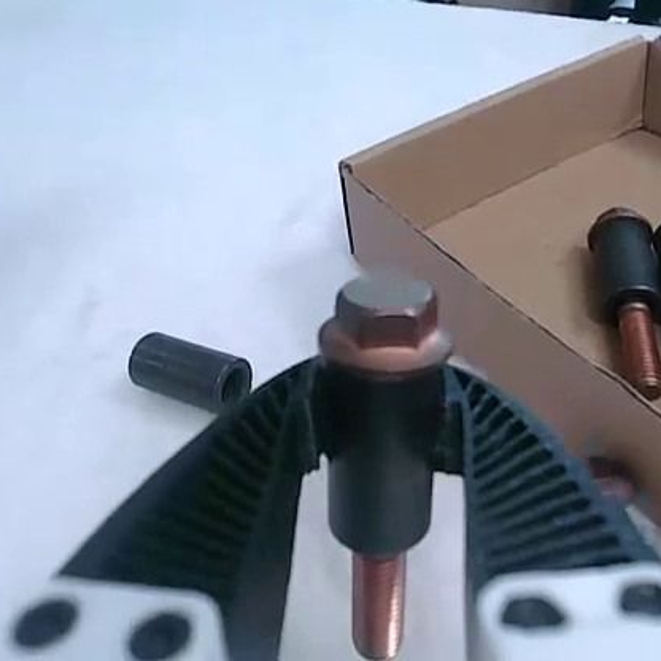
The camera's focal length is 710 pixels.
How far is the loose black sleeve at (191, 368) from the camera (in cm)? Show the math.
Real span ≈ 1.8 cm
Edge pixels: (180, 401), (199, 345)
Span in the image = √((199 − 180)² + (401 − 345)²) = 59 px
Distance from the camera = focal length × real span / span in the image = 710 × 1.8 / 59 = 21.7 cm
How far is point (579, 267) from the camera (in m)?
0.264
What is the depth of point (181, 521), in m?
0.090
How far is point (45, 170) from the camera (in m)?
0.363
